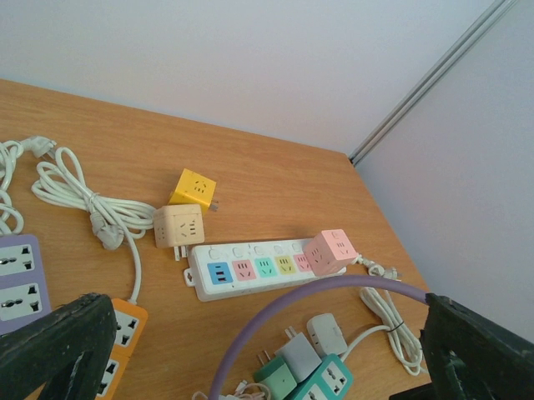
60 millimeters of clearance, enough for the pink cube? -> no
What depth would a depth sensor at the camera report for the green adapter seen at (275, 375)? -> 421 millimeters
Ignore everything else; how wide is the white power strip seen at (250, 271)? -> 81 millimeters
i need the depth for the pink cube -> 544 millimeters
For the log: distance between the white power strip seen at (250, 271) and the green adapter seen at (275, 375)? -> 149 millimeters
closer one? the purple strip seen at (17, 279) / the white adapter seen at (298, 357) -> the purple strip
